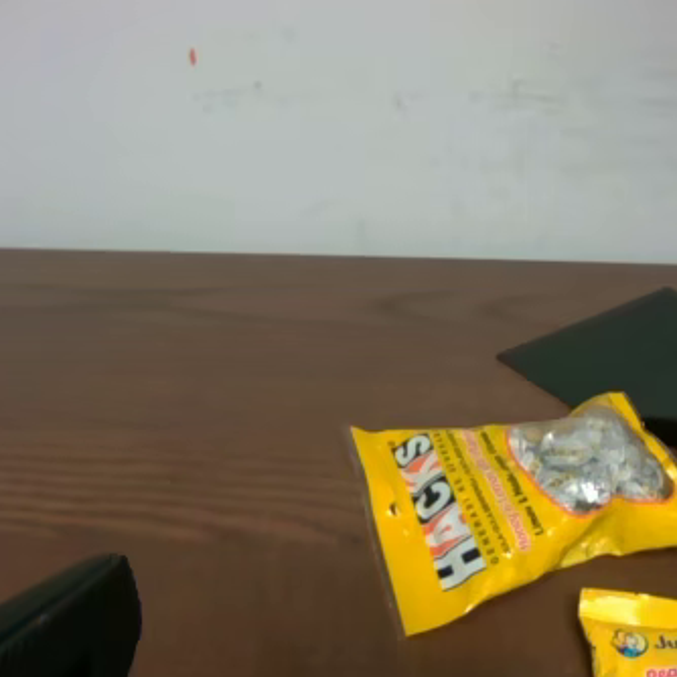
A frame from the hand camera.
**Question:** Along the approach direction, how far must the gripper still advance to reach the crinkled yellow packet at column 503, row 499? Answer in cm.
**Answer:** 17.2 centimeters along the approach axis.

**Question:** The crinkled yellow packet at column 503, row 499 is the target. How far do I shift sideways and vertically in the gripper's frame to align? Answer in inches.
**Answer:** It's 1.2 inches to the right and 4.7 inches down in the gripper's frame.

